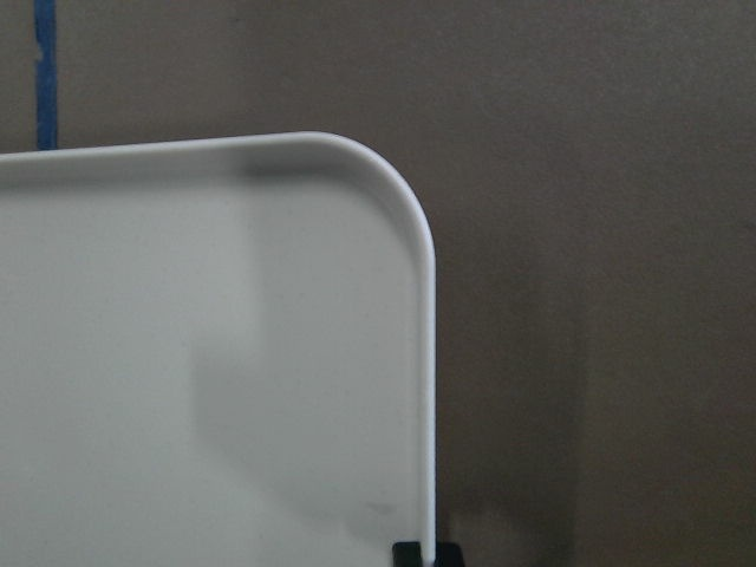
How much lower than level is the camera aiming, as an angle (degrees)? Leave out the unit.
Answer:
73
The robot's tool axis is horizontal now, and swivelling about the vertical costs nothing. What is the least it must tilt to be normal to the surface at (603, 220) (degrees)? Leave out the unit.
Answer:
90
